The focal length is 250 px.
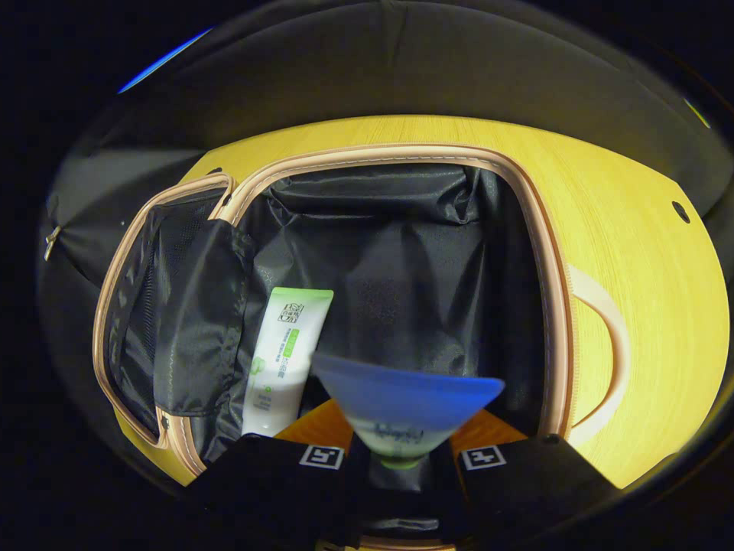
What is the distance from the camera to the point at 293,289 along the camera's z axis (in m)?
0.187

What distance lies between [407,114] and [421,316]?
34.5 cm

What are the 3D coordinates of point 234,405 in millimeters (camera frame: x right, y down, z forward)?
(-108, 113, 145)

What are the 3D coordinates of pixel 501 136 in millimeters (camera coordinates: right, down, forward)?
(177, -221, 247)

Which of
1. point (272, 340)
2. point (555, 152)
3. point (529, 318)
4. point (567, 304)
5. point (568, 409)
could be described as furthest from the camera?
point (555, 152)

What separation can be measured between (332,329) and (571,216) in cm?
26.0

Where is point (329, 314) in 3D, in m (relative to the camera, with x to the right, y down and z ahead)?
(-0.028, 0.033, 0.177)

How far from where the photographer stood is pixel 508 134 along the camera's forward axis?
0.248m

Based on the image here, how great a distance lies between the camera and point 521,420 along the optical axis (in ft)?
0.277

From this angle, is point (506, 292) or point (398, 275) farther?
point (398, 275)

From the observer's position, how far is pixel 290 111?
1.023 feet

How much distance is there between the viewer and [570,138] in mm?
230

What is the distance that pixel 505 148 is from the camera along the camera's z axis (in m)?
0.235

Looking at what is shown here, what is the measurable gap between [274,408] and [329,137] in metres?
0.375

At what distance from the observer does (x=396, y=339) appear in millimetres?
158

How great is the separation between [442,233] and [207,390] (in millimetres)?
229

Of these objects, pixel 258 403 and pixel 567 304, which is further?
pixel 258 403

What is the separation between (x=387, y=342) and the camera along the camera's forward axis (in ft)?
0.518

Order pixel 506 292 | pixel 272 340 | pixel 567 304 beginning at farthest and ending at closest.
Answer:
1. pixel 272 340
2. pixel 506 292
3. pixel 567 304

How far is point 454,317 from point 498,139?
28.1 centimetres

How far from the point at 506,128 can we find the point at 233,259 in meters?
0.392

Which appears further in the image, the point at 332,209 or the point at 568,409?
the point at 332,209

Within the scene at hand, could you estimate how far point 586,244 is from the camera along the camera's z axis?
163 millimetres
